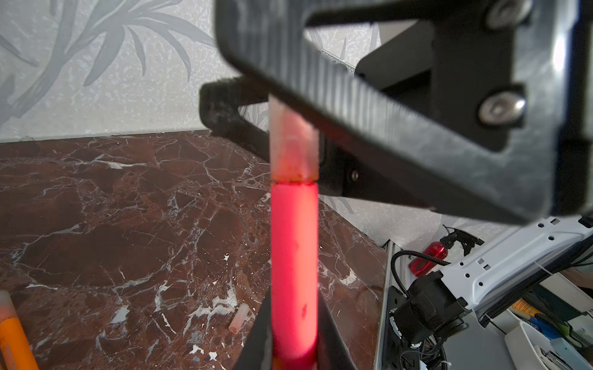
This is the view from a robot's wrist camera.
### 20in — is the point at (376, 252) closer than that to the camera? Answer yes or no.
No

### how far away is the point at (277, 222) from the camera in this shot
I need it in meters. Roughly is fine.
Depth: 0.06m.

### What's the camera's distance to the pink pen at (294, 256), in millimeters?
61mm, roughly.

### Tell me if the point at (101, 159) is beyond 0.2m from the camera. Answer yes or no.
Yes

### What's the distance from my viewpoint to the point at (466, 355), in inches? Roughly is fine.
Looks like 19in.

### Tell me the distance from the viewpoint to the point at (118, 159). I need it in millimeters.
Close to 438mm.

